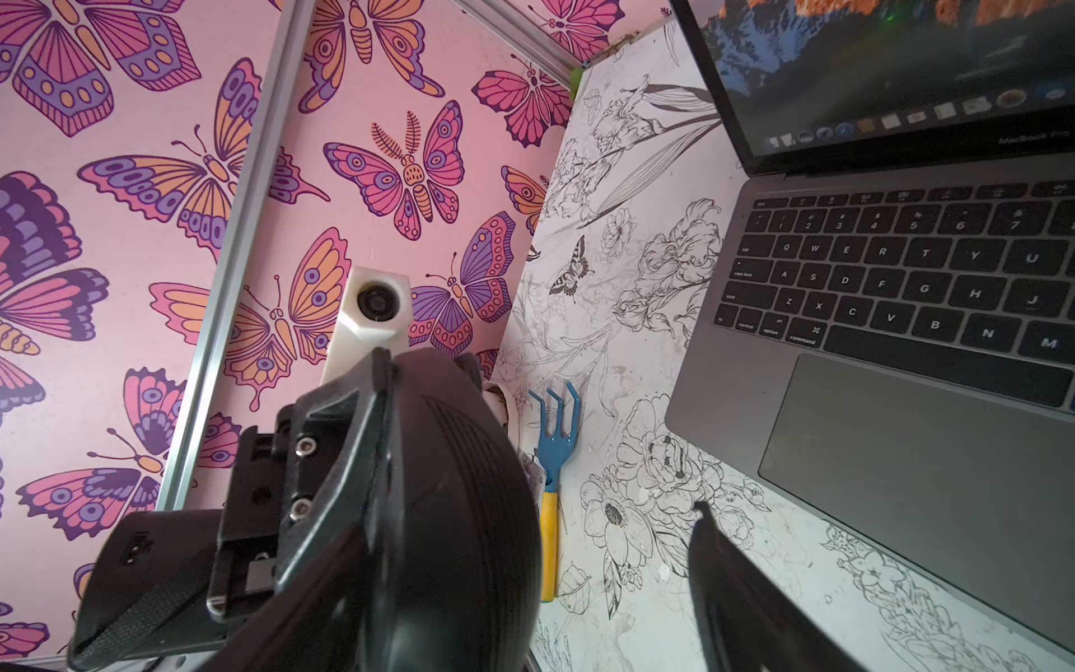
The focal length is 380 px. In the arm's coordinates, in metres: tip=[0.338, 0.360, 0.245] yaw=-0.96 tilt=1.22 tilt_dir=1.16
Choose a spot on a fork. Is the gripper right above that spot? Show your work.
Fork: at (554, 447)
Spot straight below the gripper: (871, 541)
Error right in the picture ≈ -0.278 m
Error up in the picture ≈ 0.088 m
Picture right, in the arm's axes = (cos(yaw), sin(yaw)) = (cos(-0.96), sin(-0.96)) = (0.574, -0.819)
Picture up, in the arm's axes = (-sin(yaw), cos(yaw)) = (0.819, 0.574)
Move = error right × picture right + error up × picture up = -0.278 × (0.574, -0.819) + 0.088 × (0.819, 0.574) = (-0.087, 0.278) m
Goal = tip + move = (0.338, 0.360) + (-0.087, 0.278) = (0.251, 0.638) m
Length of the move = √((-0.087)² + 0.278²) = 0.291 m
Lined up (within 0.02 m)? 0.291 ≥ 0.02, so no
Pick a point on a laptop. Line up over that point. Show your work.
Laptop: at (906, 442)
Spot straight below the gripper: (871, 541)
Error right in the picture ≈ 0.032 m
Error up in the picture ≈ 0.045 m
Picture right, in the arm's axes = (cos(yaw), sin(yaw)) = (cos(-0.96), sin(-0.96)) = (0.574, -0.819)
Picture up, in the arm's axes = (-sin(yaw), cos(yaw)) = (0.819, 0.574)
Move = error right × picture right + error up × picture up = 0.032 × (0.574, -0.819) + 0.045 × (0.819, 0.574) = (0.055, 0.000) m
Goal = tip + move = (0.338, 0.360) + (0.055, 0.000) = (0.393, 0.360) m
Length of the move = √(0.055² + 0.000²) = 0.055 m
Lined up already (within 0.02 m)? 0.055 ≥ 0.02, so no
